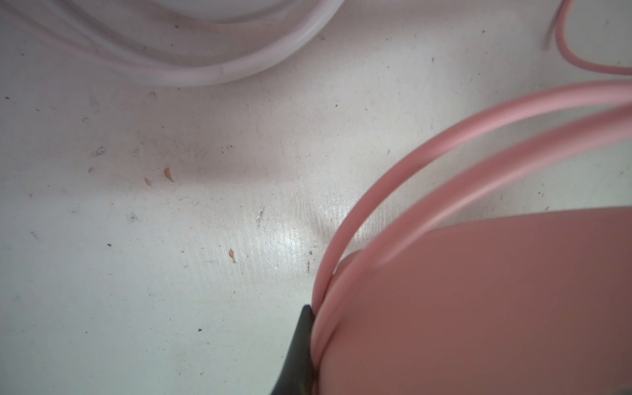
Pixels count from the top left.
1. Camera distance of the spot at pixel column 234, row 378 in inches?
7.7 in
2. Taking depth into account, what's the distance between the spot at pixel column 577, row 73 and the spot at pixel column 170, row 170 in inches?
11.3 in
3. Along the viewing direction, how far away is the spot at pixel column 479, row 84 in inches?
5.9 in
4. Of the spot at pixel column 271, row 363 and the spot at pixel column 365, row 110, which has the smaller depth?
the spot at pixel column 365, row 110
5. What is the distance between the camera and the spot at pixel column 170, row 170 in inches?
5.2 in
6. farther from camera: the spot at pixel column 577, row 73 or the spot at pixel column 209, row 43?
the spot at pixel column 577, row 73
